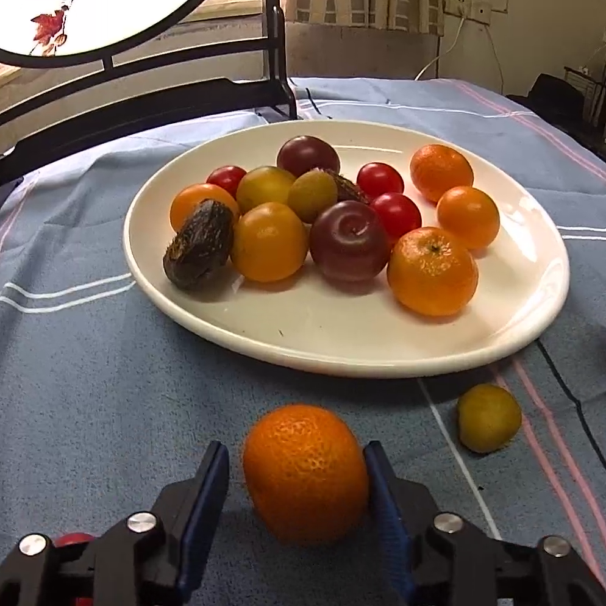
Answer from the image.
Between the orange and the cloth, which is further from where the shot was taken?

The cloth.

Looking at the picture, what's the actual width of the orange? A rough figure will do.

4 centimetres.

